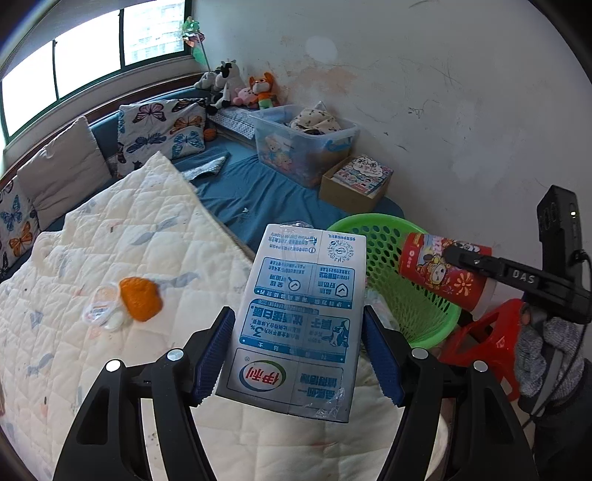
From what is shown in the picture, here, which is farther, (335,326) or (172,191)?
(172,191)

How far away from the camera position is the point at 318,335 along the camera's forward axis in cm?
9.8

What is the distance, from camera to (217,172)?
0.96 meters

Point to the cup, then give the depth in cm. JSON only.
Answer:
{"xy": [440, 273], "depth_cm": 20.4}

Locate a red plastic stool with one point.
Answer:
(488, 340)

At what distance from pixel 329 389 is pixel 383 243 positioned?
1.357 ft

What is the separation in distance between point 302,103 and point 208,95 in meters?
0.72

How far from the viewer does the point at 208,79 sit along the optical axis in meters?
1.12

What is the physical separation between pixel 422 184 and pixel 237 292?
85.2 centimetres

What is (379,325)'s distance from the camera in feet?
0.29

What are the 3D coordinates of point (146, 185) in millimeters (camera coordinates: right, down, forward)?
(-298, -132, 373)

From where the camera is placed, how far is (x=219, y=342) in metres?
0.09

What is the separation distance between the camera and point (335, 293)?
0.11m

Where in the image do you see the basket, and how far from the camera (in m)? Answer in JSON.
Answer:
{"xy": [388, 266], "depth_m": 0.488}

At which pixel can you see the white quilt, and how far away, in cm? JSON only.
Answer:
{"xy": [129, 240], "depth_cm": 29.3}

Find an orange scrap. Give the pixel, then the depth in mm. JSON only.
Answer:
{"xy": [140, 298], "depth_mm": 213}

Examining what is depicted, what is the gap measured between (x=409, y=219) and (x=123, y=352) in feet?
3.45

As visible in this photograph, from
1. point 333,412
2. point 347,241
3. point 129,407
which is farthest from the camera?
point 347,241

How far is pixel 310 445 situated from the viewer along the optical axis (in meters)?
0.15

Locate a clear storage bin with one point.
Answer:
(303, 140)

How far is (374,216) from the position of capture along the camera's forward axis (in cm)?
41.6

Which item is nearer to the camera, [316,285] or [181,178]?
[316,285]

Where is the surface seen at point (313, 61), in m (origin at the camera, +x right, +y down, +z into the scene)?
(0.089, -0.906, 0.804)
